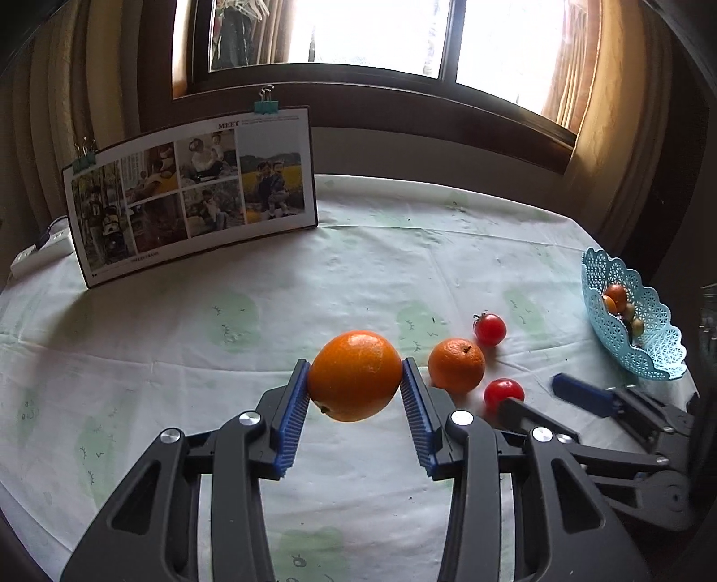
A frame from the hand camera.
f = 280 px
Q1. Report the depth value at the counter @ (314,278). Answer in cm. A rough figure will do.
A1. 25

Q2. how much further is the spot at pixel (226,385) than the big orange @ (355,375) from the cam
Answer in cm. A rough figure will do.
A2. 6

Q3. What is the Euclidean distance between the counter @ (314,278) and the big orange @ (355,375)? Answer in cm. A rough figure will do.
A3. 16

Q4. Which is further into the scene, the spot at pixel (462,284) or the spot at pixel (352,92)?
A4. spot at pixel (352,92)

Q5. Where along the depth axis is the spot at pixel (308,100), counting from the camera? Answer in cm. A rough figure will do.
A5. 52

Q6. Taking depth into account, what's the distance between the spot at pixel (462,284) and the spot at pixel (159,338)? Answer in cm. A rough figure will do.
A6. 29

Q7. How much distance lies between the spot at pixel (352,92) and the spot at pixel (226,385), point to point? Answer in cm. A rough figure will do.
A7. 65

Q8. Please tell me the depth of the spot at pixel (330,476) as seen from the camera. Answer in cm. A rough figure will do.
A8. 13

